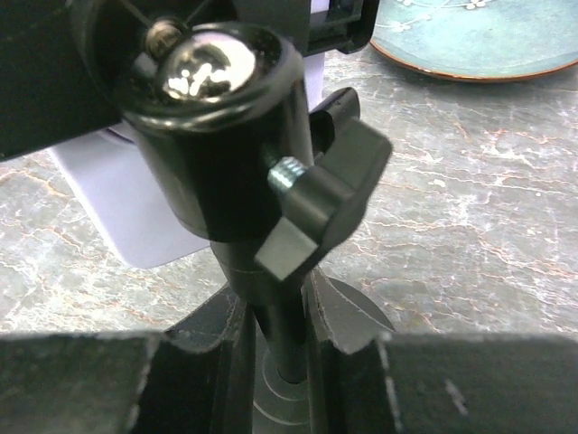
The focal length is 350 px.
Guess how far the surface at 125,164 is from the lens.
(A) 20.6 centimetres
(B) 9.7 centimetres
B
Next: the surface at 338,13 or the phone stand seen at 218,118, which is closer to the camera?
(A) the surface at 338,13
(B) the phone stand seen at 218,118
B
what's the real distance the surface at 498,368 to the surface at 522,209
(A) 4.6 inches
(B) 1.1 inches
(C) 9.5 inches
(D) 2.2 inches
C
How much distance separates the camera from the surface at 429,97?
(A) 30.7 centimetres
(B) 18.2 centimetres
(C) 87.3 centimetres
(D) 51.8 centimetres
A
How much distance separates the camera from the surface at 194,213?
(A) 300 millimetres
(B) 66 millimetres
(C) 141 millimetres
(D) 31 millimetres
B
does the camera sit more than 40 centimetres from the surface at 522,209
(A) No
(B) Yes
A
